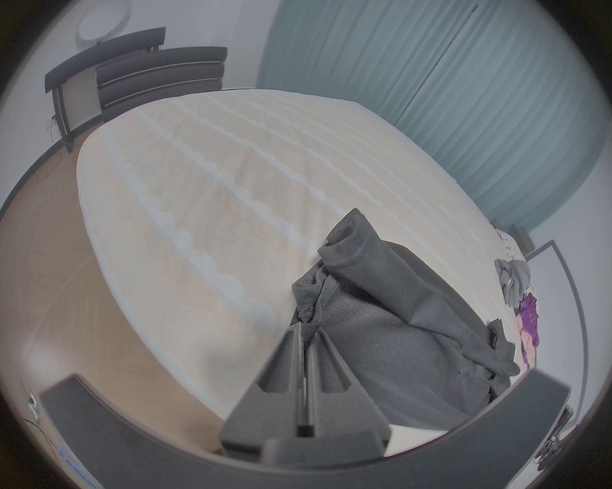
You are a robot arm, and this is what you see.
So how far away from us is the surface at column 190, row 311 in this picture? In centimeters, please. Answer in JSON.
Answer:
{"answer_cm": 9.8}
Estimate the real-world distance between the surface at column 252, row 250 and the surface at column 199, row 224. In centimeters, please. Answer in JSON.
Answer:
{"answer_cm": 5.4}
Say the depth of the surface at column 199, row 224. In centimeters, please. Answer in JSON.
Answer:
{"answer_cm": 13.1}
